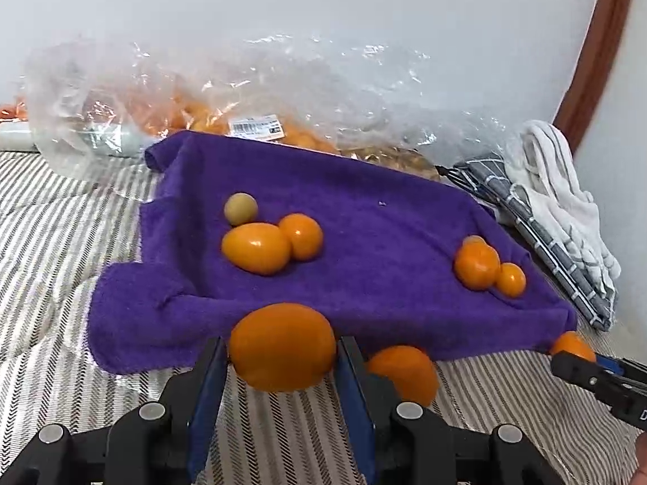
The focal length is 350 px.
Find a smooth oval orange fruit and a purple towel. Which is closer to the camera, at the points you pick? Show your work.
Smooth oval orange fruit: at (283, 345), depth ≈ 10.5 cm
Purple towel: at (383, 282), depth ≈ 24.4 cm
Depths: 10.5 < 24.4
Answer: smooth oval orange fruit
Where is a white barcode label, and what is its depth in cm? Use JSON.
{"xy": [264, 127], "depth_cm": 36.3}
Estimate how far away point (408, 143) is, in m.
0.389
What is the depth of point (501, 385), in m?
0.196
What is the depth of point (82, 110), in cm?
27.0
